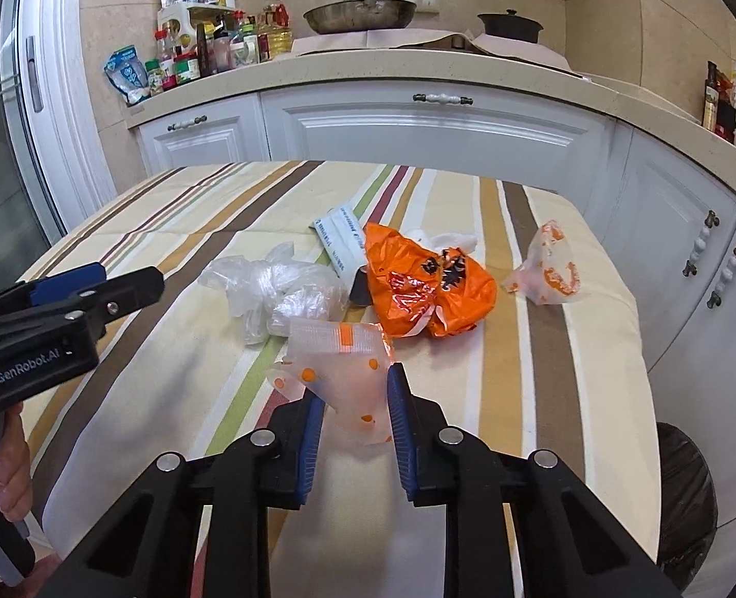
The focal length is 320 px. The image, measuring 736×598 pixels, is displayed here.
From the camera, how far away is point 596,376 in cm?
15.1

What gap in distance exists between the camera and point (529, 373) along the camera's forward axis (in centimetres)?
15.9

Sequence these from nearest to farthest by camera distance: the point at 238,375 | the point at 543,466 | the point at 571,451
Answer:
the point at 543,466 → the point at 571,451 → the point at 238,375

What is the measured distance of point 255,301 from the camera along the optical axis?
0.163 m

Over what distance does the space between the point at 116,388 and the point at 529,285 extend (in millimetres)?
287

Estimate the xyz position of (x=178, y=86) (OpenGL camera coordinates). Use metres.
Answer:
(-0.491, 0.563, -0.574)

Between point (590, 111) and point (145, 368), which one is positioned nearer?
point (145, 368)

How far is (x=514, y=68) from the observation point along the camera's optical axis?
43.5 cm

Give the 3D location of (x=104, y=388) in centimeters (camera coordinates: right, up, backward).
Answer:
(-17.9, -6.1, -15.3)

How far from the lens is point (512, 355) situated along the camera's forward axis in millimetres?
169

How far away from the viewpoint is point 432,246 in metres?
0.196

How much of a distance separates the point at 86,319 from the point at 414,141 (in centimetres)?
64.6

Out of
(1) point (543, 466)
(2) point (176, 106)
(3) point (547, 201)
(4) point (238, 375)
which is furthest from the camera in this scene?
(2) point (176, 106)

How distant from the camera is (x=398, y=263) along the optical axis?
0.160 meters

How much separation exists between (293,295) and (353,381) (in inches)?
2.73

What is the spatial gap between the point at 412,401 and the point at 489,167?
25.36 inches

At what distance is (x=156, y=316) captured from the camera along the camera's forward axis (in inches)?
8.00

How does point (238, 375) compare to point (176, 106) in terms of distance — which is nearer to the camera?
point (238, 375)

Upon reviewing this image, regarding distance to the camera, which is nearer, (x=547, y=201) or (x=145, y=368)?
(x=145, y=368)

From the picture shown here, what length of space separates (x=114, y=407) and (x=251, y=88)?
2.141ft

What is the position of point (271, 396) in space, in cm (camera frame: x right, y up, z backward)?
(-5.1, -5.2, -15.6)

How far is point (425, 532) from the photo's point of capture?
0.103m

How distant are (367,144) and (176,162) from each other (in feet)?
1.648
